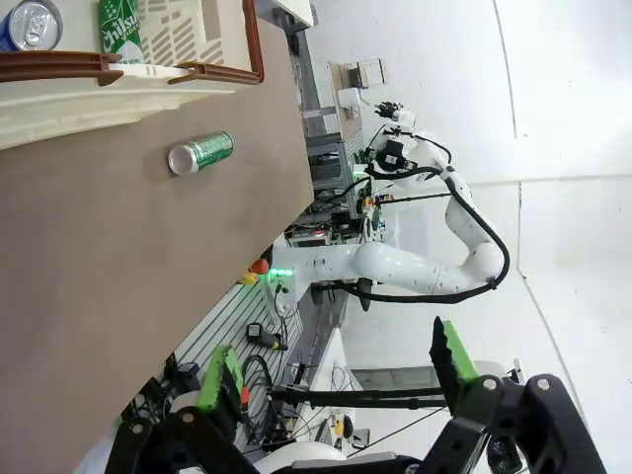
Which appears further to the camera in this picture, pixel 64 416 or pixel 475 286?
pixel 475 286

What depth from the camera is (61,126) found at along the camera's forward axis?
10.89 inches

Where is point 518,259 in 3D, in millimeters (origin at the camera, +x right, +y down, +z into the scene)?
(2754, 227, 4348)

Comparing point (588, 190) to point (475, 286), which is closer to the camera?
point (475, 286)

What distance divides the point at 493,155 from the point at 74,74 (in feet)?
14.687

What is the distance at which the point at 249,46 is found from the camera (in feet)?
1.183

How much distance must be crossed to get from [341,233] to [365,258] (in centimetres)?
213.8

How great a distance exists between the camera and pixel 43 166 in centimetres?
29.7

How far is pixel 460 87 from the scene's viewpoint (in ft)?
11.977

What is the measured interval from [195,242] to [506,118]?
418.1cm

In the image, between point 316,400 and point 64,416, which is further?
point 316,400

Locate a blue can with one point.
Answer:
(30, 25)

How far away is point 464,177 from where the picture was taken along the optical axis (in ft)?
13.466

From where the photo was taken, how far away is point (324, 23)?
147.40 inches

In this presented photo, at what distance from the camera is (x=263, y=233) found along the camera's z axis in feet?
2.696

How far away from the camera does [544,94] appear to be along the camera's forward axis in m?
3.338

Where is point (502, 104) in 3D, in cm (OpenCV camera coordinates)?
(216.2, -161.7, 357.7)

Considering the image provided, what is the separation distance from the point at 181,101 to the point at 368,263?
0.737 m
